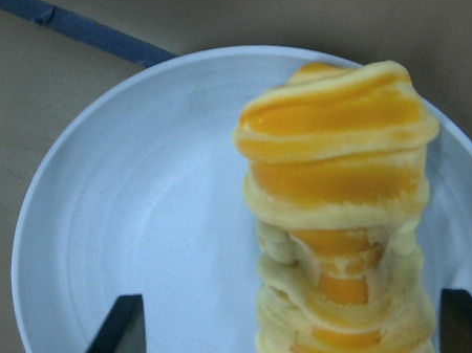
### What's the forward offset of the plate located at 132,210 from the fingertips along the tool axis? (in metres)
about 0.050 m

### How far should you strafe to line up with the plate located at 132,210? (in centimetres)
left by 6.4 cm

